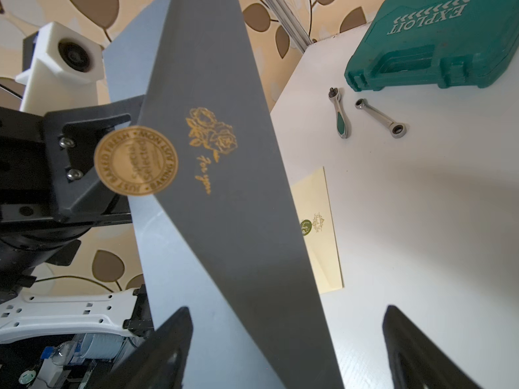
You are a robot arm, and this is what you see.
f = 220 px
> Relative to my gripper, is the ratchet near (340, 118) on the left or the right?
right
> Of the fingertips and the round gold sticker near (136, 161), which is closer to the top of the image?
the round gold sticker near (136, 161)
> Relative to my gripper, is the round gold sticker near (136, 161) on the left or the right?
left
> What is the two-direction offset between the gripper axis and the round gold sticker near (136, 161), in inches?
left by 2.6 in; up by 2.2 in
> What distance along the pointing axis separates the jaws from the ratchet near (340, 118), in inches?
16.0 in
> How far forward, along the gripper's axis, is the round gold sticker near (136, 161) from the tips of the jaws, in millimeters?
29 mm
